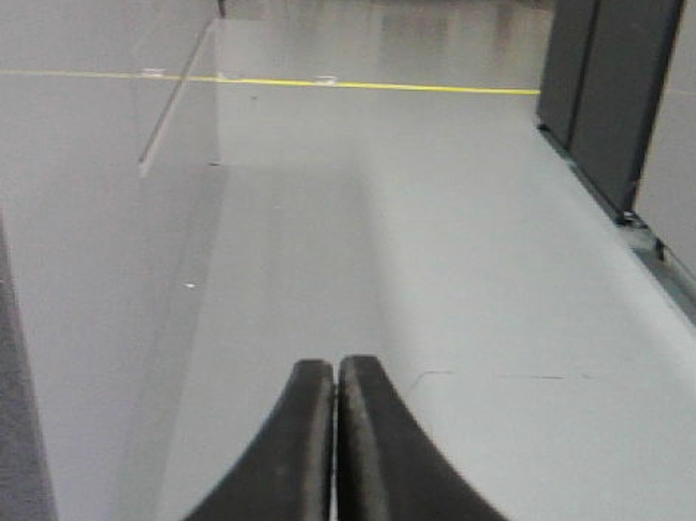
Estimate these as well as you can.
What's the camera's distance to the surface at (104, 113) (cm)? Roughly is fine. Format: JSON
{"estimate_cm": 97}
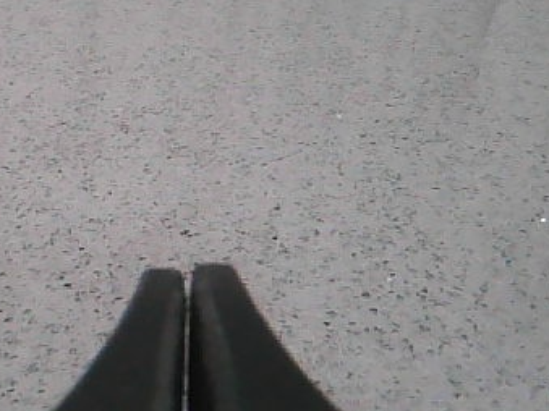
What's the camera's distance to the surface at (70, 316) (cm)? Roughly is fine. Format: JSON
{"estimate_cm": 25}
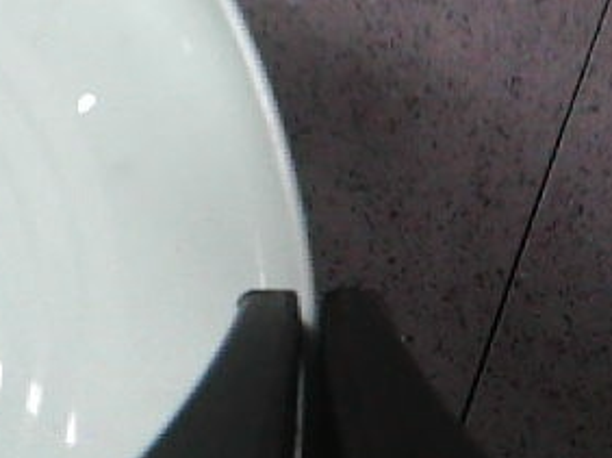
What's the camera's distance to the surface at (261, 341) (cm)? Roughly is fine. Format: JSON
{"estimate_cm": 10}
